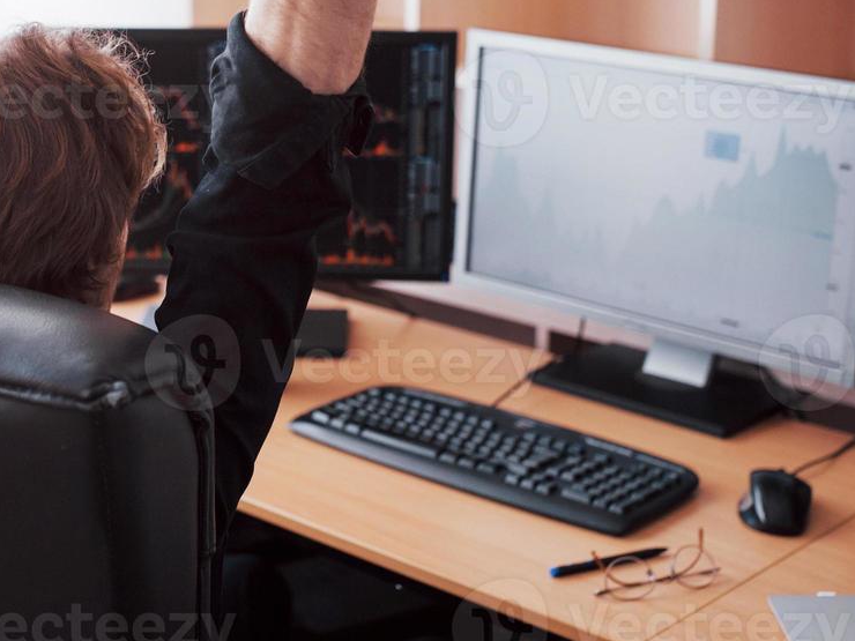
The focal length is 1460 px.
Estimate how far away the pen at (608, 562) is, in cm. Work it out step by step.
Edges: (549, 574), (668, 549)
True span parallel to the image plane ≈ 12.9 cm
Span in the image = √((668 - 549)² + (574 - 549)²) = 122 px
Depth = focal length · true span / span in the image = 1460 · 12.9 / 122 = 154.4 cm
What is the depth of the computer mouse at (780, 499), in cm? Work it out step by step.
Edges: (738, 503), (812, 502)
True span parallel to the image plane ≈ 8.4 cm
Span in the image = √((812 - 738)² + (503 - 502)²) = 74 px
Depth = focal length · true span / span in the image = 1460 · 8.4 / 74 = 165.7 cm
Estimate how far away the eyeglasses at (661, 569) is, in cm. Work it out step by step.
Edges: (595, 596), (707, 548)
True span parallel to the image plane ≈ 12.9 cm
Span in the image = √((707 - 595)² + (596 - 548)²) = 122 px
Depth = focal length · true span / span in the image = 1460 · 12.9 / 122 = 154.4 cm
